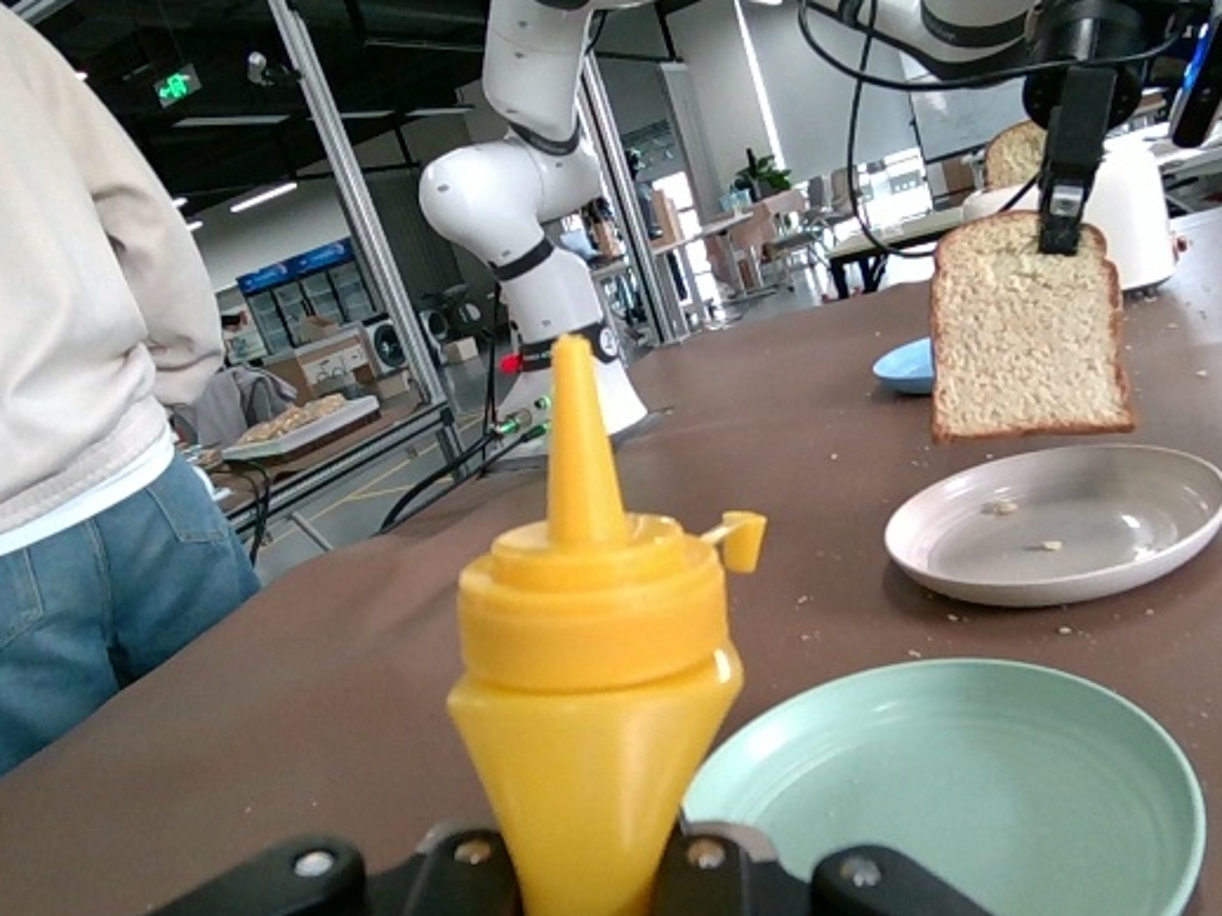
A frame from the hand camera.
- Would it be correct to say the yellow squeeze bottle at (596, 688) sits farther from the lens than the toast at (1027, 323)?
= no
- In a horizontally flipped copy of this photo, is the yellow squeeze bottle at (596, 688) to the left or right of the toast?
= right
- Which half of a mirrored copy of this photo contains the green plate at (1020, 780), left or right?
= left
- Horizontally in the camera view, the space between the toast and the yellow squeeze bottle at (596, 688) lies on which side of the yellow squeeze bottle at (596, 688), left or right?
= right
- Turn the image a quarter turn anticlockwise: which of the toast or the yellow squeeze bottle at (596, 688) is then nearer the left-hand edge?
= the toast
